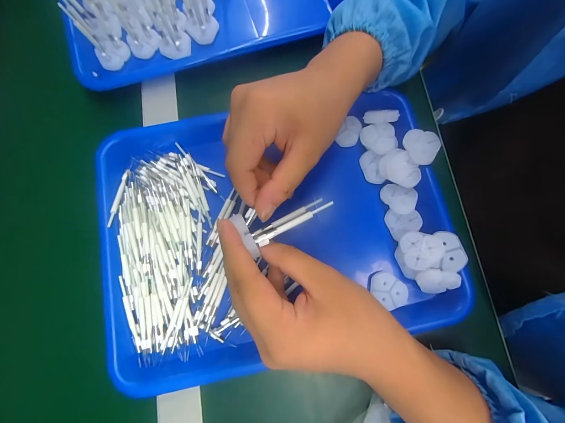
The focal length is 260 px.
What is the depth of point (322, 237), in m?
0.25
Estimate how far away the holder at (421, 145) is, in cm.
27.3
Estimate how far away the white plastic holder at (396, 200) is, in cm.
27.3
